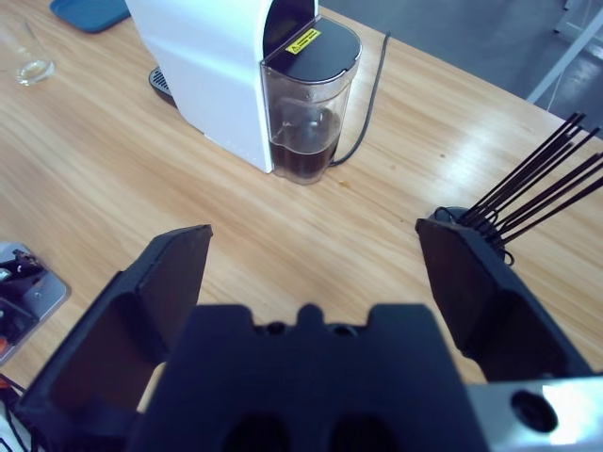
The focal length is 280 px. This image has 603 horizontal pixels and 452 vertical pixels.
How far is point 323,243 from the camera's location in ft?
1.246

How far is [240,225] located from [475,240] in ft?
1.086

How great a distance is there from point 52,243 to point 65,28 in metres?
0.500

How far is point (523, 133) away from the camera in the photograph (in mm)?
483

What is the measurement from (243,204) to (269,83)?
16.8cm

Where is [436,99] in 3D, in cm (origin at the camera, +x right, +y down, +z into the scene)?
(23.1, -25.5, 50.7)

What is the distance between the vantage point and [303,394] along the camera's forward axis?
0.043 m

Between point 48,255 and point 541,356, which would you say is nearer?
point 541,356

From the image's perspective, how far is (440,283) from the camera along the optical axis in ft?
0.328

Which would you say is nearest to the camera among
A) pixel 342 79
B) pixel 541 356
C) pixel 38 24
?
pixel 541 356

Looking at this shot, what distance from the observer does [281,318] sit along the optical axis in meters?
0.335

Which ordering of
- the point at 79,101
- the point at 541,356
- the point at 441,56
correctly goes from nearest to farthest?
the point at 541,356
the point at 79,101
the point at 441,56

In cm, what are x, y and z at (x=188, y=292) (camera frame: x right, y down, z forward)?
(-4.2, 1.9, 9.8)

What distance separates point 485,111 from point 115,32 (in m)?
0.727

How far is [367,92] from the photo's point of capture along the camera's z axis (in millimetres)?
505

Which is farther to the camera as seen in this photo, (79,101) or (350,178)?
(79,101)

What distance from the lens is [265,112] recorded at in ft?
1.045

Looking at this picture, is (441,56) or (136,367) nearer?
(136,367)

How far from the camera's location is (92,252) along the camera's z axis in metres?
0.355

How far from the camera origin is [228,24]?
25.1 cm

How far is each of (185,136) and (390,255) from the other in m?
0.363

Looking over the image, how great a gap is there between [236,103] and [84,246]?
26.6 centimetres

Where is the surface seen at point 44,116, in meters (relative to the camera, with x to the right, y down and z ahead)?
(-0.430, -0.201, 0.441)
